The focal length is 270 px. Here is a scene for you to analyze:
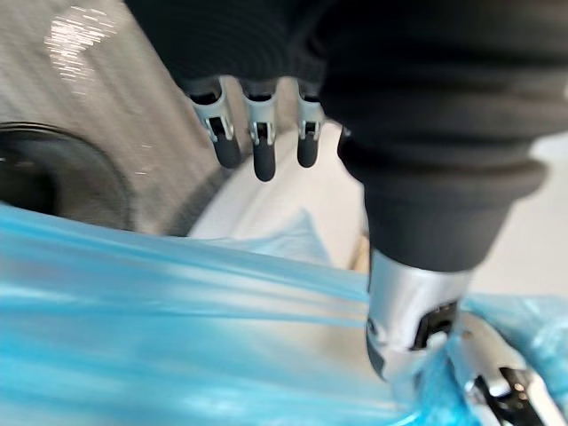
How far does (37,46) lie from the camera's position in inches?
17.49

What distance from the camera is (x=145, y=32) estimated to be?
71 millimetres

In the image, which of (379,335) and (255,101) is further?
(255,101)

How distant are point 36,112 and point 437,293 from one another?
64.9 centimetres

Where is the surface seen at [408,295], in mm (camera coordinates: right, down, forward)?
(29, 19, 66)

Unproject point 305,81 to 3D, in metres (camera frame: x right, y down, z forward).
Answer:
(0.003, -0.035, 0.067)

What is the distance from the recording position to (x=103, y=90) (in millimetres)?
533

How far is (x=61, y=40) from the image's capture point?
0.47 m

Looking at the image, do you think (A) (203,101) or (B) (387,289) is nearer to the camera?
(B) (387,289)

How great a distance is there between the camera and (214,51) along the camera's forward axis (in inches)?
2.50

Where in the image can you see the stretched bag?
[177, 338]

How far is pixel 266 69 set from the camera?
0.214 feet

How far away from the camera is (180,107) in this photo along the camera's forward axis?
67.3cm

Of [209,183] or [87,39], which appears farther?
[209,183]

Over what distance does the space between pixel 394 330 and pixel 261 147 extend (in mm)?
134

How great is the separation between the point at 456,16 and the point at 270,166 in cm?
14.7

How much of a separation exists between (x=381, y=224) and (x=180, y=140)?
73.0cm

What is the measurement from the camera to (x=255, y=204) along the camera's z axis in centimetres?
52.7
